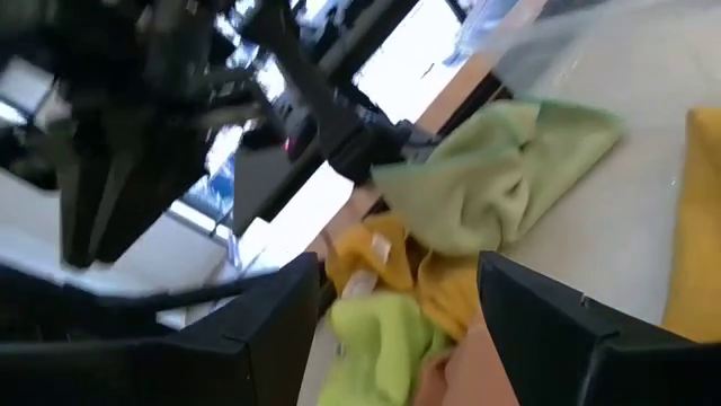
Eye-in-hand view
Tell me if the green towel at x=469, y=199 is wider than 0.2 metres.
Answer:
Nope
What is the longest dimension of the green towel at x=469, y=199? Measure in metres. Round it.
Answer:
0.23
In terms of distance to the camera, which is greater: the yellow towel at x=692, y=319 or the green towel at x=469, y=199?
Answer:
green towel
